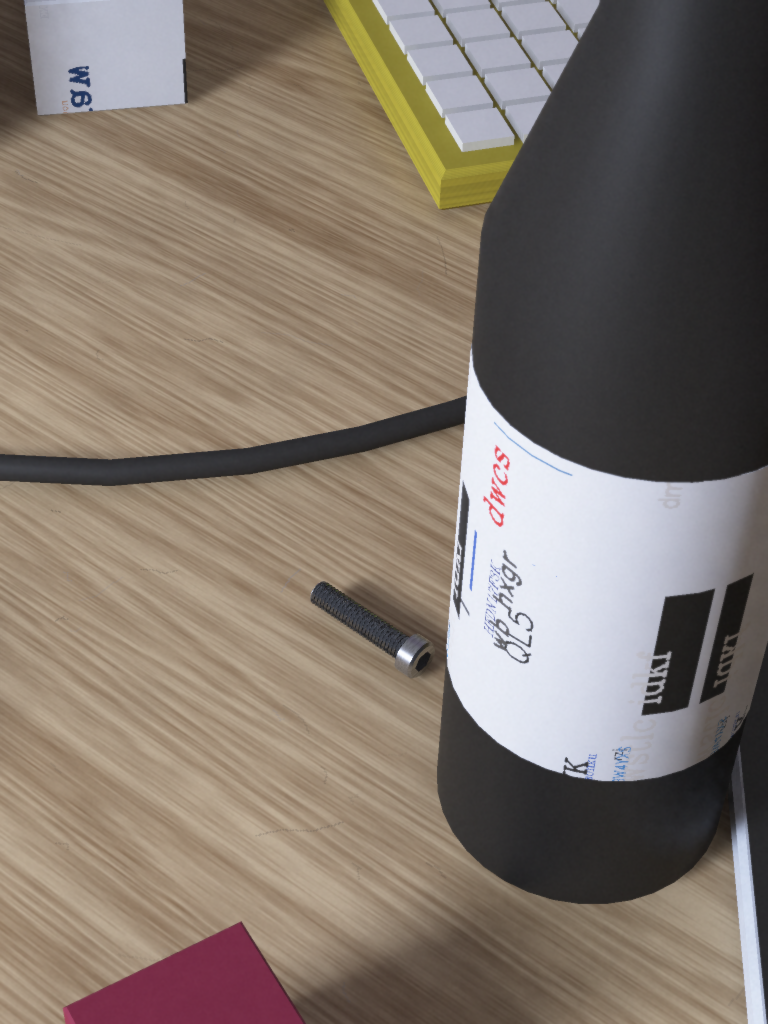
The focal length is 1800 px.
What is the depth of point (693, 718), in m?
0.322
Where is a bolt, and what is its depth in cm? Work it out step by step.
Position in the image: (376, 630)
Endpoints: (314, 589), (428, 665)
Span in the image = sqrt((428 - 314)^2 + (665 - 589)^2) = 137 px
Real span: about 3.2 cm
Depth = focal length * real span / span in the image = 1800 * 3.2 / 137 = 42.0 cm
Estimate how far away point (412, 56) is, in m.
0.559
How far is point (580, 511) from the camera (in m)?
0.287
